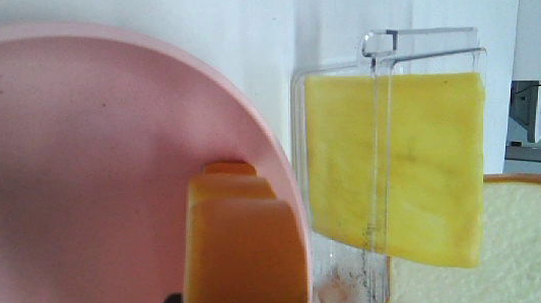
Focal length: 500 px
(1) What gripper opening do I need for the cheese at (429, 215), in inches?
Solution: 3.1 in.
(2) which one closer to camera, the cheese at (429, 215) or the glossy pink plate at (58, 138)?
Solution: The glossy pink plate.
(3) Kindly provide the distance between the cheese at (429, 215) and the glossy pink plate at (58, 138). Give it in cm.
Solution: 15.1 cm.
